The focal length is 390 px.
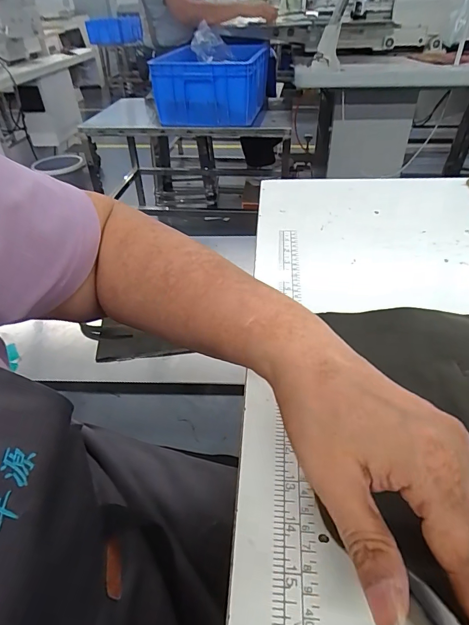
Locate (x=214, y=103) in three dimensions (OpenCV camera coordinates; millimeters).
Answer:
(-74, -757, 1420)

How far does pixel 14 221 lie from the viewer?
0.778ft

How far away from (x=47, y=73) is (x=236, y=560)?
2485 mm

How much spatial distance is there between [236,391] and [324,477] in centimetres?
47.9

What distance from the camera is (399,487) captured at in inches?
6.77

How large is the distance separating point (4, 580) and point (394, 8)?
223.3 cm

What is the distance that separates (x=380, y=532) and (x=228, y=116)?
1.532 m

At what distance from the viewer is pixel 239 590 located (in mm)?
202

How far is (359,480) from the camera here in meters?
0.175

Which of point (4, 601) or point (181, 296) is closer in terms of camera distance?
point (4, 601)

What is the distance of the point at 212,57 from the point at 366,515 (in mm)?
1733

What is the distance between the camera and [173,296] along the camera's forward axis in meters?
0.263

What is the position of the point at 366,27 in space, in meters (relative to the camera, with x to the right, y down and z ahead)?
(0.561, -1.209, 1.659)

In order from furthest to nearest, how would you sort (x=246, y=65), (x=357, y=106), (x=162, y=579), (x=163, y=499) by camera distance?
(x=357, y=106), (x=246, y=65), (x=163, y=499), (x=162, y=579)

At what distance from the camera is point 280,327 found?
0.208 m

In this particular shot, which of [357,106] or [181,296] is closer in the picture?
[181,296]

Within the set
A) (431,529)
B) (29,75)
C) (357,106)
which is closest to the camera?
(431,529)

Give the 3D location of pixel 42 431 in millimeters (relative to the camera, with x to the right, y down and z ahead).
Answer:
(-108, 67, 221)

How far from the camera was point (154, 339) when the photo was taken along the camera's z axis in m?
0.717

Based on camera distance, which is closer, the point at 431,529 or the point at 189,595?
the point at 431,529

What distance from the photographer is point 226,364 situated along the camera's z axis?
66.3 centimetres

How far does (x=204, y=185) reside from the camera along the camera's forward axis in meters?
2.281

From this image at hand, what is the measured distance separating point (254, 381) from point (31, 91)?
92.21 inches
